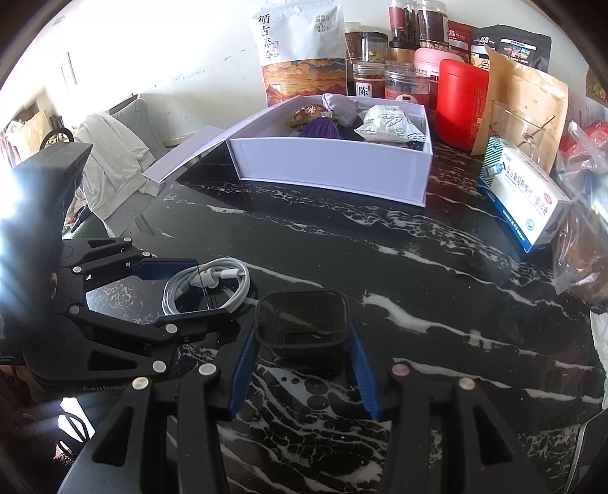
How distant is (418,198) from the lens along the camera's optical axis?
0.206 metres

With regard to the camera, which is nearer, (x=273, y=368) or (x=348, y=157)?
(x=273, y=368)

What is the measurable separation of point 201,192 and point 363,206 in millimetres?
207

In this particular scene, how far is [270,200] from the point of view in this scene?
0.245 meters

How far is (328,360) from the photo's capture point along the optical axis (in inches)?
4.65

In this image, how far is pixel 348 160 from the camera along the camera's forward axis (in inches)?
8.14

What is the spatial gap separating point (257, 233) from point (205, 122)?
2.687 ft

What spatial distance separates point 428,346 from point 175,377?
176 millimetres

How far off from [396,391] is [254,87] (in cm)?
80.0

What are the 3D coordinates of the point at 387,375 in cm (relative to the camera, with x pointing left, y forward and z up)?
(-3.1, 7.4, -4.1)

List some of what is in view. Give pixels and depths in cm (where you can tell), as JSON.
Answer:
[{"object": "blue-white medicine box", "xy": [524, 205]}, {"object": "red canister", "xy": [462, 102], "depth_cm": 22.8}, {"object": "small dark square container", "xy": [301, 323], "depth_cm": 11.3}]

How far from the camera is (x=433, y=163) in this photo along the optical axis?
0.861 ft

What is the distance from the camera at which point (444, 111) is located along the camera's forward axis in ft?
0.876

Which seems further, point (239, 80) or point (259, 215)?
point (239, 80)

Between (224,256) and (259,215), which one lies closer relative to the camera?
(224,256)

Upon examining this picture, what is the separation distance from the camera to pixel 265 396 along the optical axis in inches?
4.95

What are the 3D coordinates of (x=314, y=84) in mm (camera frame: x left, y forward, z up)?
(-23, 339, 328)

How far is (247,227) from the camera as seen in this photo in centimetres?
22.1
